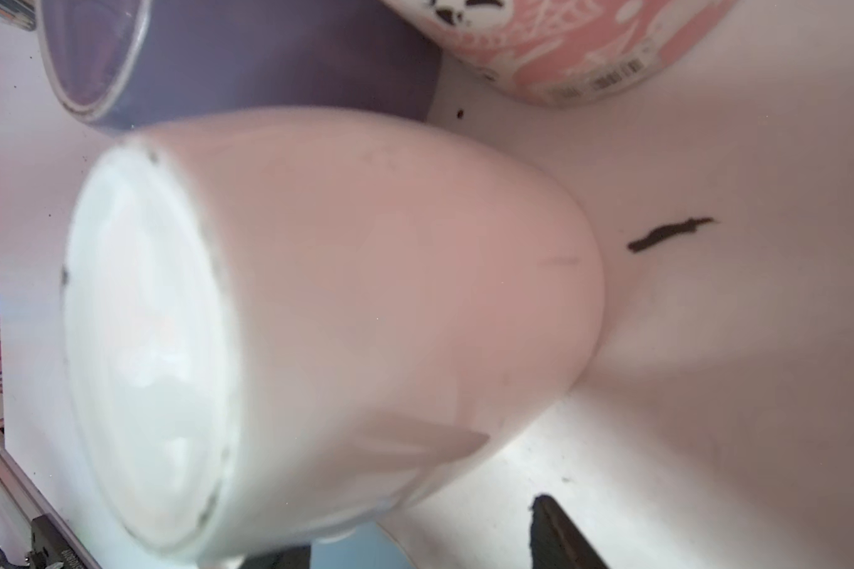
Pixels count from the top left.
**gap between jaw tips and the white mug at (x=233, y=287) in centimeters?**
Approximately 7.2 cm

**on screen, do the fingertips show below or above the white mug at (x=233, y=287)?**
Below

